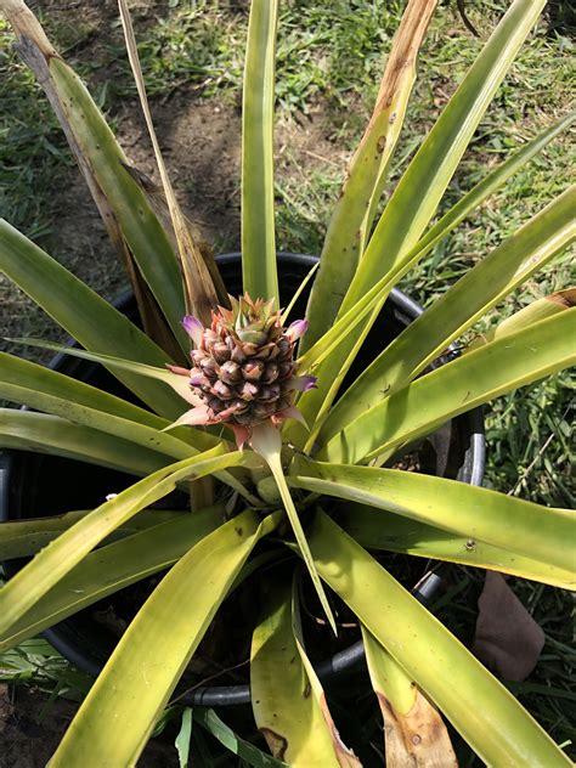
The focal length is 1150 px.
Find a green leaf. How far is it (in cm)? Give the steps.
Location: (158, 649)
Opposite edges: (80, 763), (250, 510)
Apparent span = √((250 - 80)² + (763 - 510)²) = 305 px
Actual span ≈ 20.0 cm
Distance = focal length × actual span / apparent span = 1150 × 20.0 / 305 = 75.4 cm
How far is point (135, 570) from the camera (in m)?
0.84
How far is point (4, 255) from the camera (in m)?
0.85
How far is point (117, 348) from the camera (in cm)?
92.5
